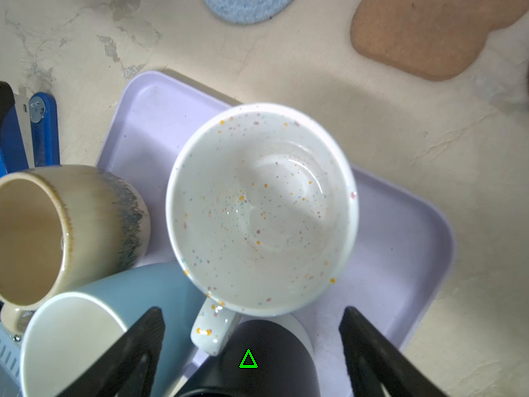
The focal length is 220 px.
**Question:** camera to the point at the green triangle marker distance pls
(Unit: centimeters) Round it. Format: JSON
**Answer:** {"estimate_cm": 11}

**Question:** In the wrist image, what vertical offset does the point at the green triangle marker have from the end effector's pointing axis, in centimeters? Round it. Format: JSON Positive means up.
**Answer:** {"up_cm": -3}

